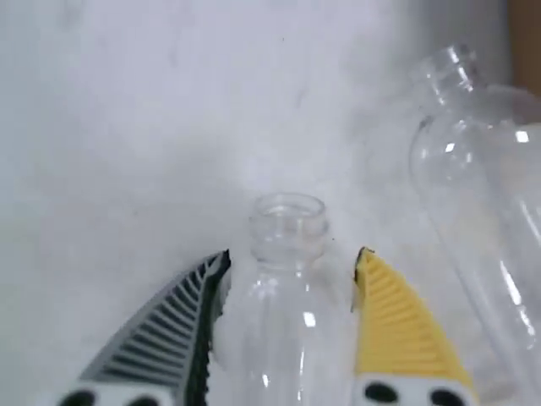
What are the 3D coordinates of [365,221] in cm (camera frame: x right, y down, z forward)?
(3.4, 0.6, 14.0)

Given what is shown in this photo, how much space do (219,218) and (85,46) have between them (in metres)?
0.081

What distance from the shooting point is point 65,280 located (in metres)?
0.149

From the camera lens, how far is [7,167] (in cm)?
14.7

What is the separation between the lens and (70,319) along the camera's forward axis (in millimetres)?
150

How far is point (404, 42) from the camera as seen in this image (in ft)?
0.443

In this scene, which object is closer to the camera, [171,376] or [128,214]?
[171,376]

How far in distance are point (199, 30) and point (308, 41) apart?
40 mm

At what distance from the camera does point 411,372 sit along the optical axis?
8.0 centimetres

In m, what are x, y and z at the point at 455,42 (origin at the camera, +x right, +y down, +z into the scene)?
(0.064, -0.056, 0.134)

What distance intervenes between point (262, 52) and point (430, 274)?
10.2 cm

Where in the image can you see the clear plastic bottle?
[282, 338]

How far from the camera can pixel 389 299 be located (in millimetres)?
104

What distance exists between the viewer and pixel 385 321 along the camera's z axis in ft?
0.319

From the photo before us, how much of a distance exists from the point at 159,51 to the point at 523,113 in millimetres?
132

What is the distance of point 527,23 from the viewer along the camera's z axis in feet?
0.398

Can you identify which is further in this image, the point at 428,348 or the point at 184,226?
the point at 184,226
